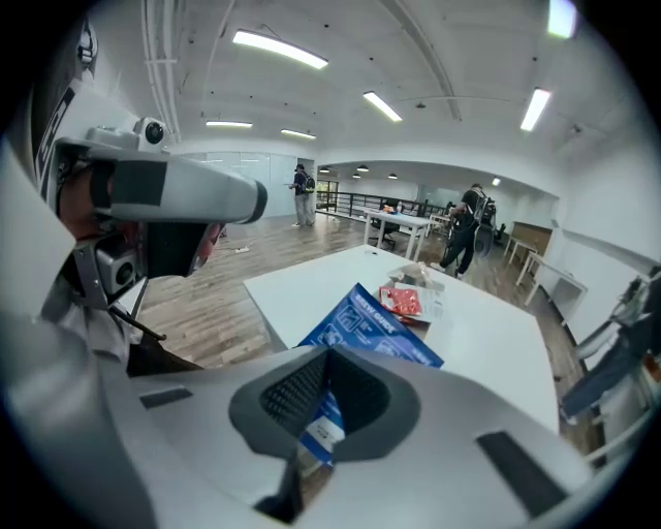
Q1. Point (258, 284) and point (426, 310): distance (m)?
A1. 0.393 meters.

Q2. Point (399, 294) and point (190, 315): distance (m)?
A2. 1.697 meters.

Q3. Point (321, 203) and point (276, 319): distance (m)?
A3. 6.248 meters.

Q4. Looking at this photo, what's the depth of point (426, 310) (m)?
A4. 0.221 meters.

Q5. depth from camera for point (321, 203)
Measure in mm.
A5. 5925 millimeters.

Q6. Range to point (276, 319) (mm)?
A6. 297 millimeters.

